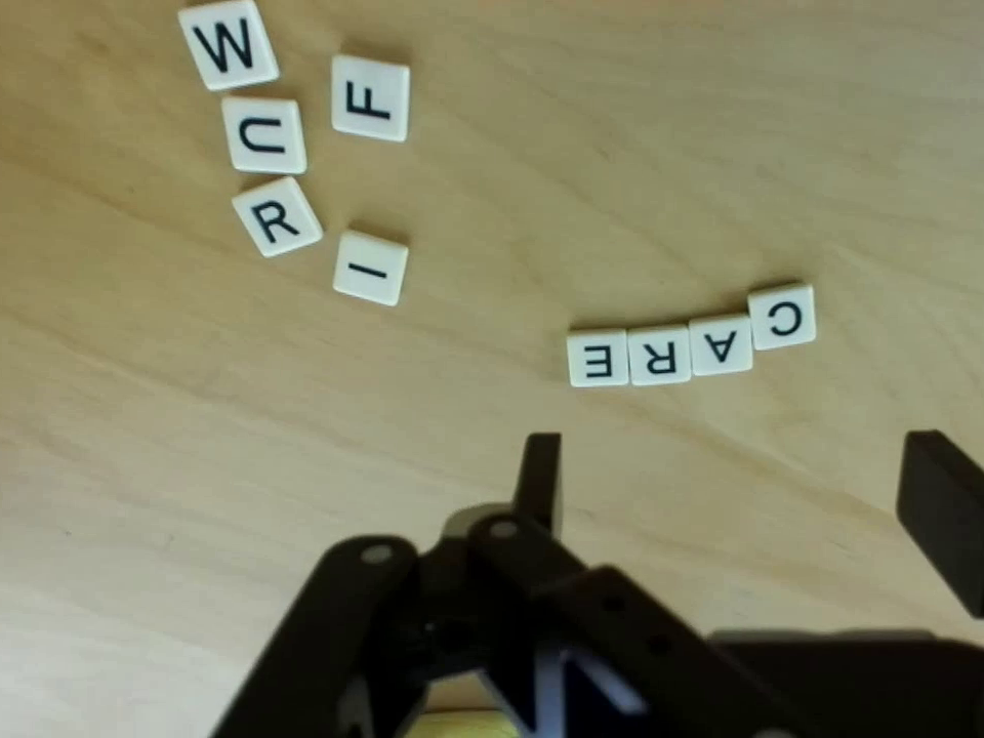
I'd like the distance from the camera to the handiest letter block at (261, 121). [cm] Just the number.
19.5

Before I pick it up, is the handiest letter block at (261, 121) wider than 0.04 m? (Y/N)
N.

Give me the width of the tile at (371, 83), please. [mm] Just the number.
20

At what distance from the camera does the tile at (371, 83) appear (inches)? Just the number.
7.5

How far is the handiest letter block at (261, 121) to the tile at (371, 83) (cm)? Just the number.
3.1

